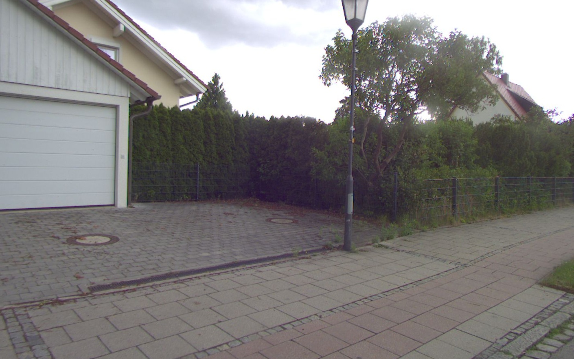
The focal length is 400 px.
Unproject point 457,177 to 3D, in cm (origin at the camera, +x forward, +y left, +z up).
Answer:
(1137, -472, 5)

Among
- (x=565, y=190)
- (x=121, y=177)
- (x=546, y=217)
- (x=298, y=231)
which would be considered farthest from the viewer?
(x=565, y=190)

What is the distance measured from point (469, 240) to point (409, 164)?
3.80 m

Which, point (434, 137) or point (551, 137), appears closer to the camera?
point (434, 137)

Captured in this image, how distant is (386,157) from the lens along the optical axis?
10123mm

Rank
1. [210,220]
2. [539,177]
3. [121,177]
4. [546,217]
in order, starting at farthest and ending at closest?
1. [539,177]
2. [546,217]
3. [121,177]
4. [210,220]

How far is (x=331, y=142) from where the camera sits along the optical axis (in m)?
9.77

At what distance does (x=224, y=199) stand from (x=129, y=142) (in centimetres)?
401

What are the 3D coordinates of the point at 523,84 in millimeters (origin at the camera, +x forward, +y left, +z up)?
(40427, -23260, 9029)

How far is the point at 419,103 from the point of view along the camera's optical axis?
8.14 meters

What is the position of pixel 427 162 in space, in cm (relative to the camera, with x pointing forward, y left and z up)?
(1128, -387, 45)

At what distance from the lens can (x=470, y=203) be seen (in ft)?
35.1

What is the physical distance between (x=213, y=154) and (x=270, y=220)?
431 cm

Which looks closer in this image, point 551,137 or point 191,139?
point 191,139

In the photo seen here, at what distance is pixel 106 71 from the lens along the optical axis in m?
8.88

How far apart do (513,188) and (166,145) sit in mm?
10457

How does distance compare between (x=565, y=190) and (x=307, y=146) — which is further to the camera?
(x=565, y=190)

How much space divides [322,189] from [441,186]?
10.3 ft

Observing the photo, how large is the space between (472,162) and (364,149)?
425 cm

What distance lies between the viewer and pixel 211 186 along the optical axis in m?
12.3

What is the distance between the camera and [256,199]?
13.1m

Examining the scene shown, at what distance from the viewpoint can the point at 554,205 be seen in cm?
1436

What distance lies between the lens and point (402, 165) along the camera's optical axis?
422 inches
